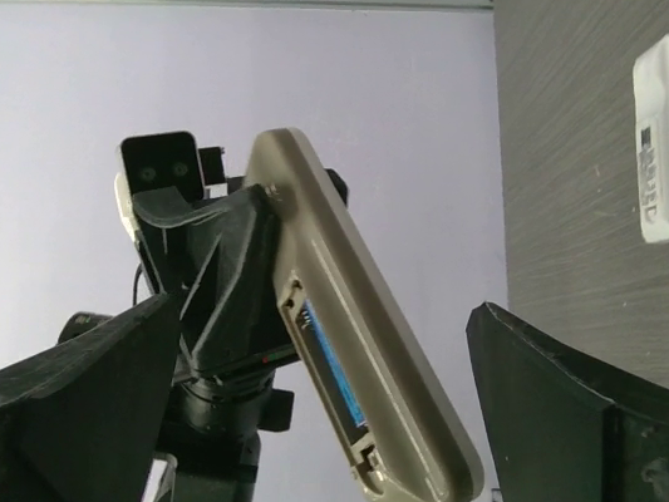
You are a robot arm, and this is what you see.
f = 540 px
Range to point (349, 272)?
16.0 centimetres.
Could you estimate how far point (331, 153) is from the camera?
81.1 centimetres.
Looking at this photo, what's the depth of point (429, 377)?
14.7 centimetres.
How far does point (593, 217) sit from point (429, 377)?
38.4 centimetres.
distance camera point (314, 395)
75.0 centimetres.
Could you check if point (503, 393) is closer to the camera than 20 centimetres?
Yes.
